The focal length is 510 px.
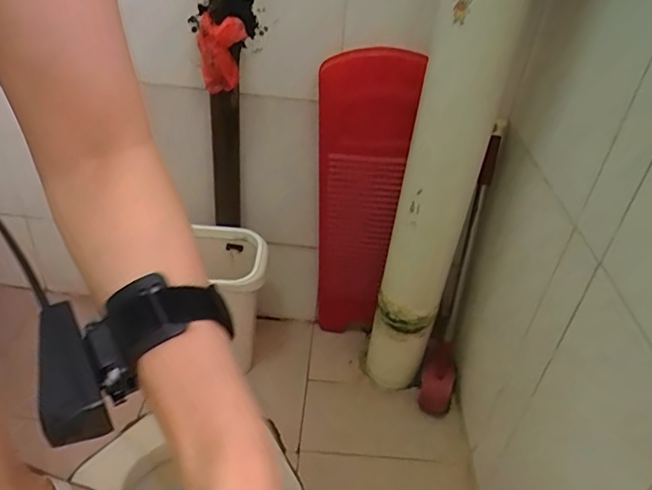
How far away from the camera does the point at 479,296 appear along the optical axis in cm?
94.4

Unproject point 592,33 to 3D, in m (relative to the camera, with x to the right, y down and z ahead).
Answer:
(0.304, -0.241, 0.582)

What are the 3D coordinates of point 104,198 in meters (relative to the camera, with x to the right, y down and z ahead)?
(-0.122, -0.026, 0.281)

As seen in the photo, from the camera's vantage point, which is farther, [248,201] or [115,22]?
[248,201]

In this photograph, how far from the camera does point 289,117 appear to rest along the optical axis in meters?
0.875

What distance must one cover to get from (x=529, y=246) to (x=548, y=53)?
278 mm

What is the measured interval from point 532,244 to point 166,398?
0.643 metres

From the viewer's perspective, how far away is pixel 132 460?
0.894m

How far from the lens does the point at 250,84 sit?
857 mm

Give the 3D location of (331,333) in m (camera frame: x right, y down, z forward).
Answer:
(0.012, 0.197, 1.136)

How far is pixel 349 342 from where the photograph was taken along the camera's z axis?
110.2 cm

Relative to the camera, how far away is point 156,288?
259 millimetres

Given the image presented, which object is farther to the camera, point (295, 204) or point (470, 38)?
point (295, 204)

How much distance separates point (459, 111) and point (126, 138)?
1.947ft

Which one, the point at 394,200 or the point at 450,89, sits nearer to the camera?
the point at 450,89

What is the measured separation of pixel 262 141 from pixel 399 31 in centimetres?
30.3

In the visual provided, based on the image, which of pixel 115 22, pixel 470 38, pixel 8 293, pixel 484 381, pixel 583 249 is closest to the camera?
pixel 115 22

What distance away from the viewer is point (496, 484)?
0.821m

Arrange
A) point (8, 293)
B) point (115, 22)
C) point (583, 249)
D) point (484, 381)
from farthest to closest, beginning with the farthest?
point (8, 293) → point (484, 381) → point (583, 249) → point (115, 22)

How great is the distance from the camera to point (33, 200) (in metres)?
1.000

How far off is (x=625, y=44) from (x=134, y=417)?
91.4 cm

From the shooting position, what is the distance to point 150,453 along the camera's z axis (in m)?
0.904

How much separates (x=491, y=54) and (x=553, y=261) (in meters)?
0.297
